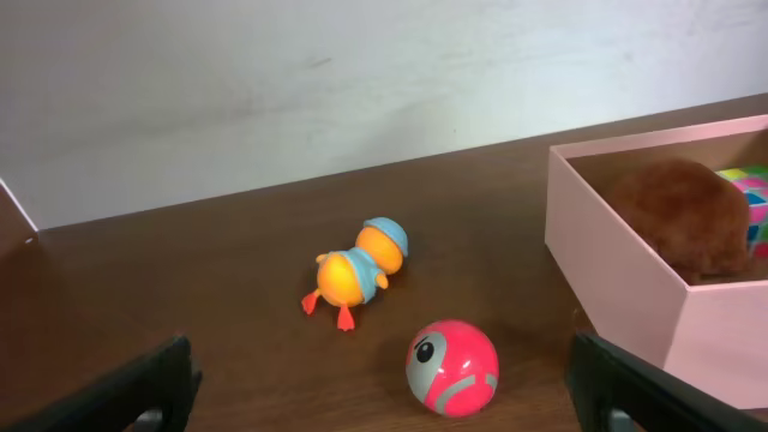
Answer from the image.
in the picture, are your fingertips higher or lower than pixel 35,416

higher

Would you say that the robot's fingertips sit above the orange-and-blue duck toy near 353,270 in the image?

no

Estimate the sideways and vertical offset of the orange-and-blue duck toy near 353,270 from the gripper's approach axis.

left by 2.8 centimeters and down by 11.7 centimeters

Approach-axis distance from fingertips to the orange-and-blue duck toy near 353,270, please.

21.0 centimeters

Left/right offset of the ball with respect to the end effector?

right by 3.9 centimeters

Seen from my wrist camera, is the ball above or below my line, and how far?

down by 10.6 centimeters

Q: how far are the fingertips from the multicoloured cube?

38.1 centimeters

